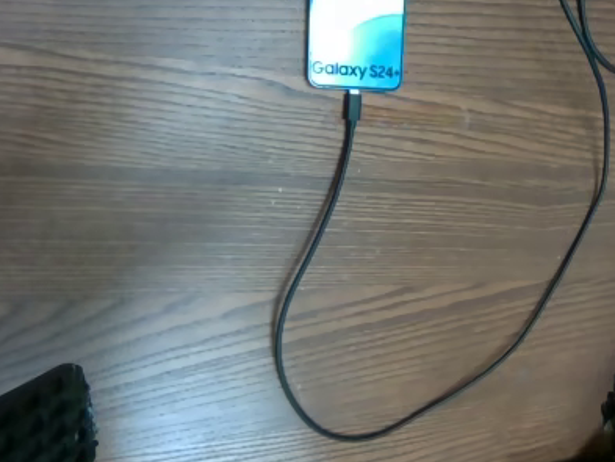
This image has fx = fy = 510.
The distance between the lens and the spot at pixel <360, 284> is 419 millimetres.
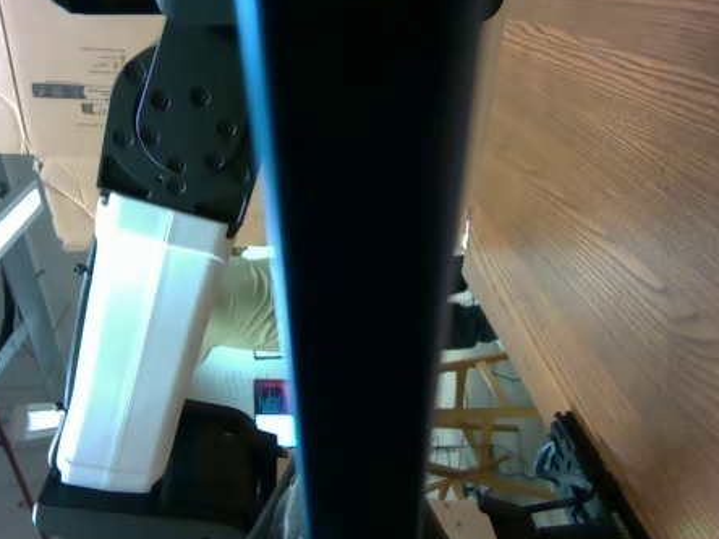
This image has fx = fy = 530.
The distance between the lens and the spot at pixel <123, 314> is 234 millimetres.
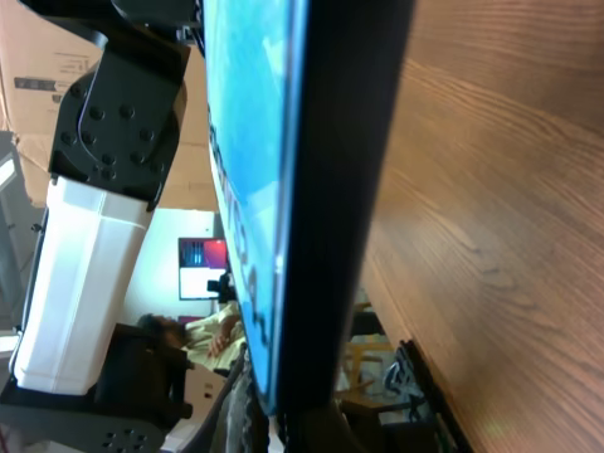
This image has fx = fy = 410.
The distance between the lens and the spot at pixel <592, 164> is 336 millimetres.
